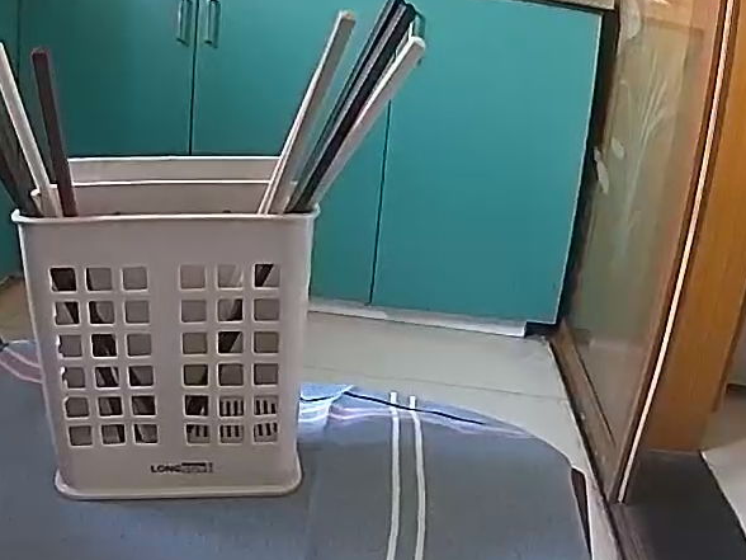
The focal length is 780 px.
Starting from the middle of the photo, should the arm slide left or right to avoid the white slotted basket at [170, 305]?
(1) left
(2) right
2
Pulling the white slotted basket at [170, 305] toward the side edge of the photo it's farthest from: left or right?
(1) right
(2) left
1
